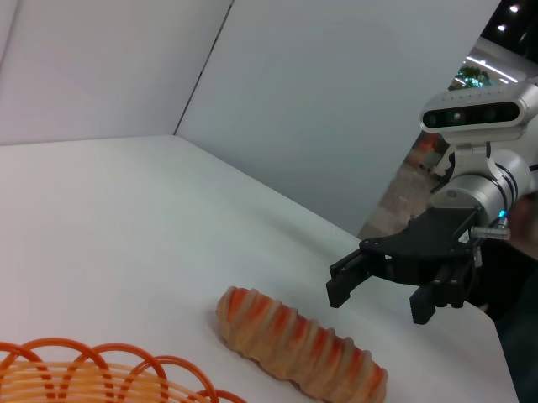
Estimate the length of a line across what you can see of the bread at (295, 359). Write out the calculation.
Actual span ≈ 4.7 cm
Endpoints: (285, 380), (316, 322)
Span in pixels = √((316 - 285)² + (380 - 322)²) = 66 px
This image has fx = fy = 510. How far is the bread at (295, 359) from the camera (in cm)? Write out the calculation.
Depth = focal length × actual span / span in pixels = 510 × 4.7 / 66 = 36.3 cm
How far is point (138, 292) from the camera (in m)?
0.387
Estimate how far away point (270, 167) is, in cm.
82.6
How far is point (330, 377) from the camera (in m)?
0.351
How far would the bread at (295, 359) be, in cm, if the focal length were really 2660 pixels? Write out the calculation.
Depth = focal length × actual span / span in pixels = 2660 × 4.7 / 66 = 189.4 cm
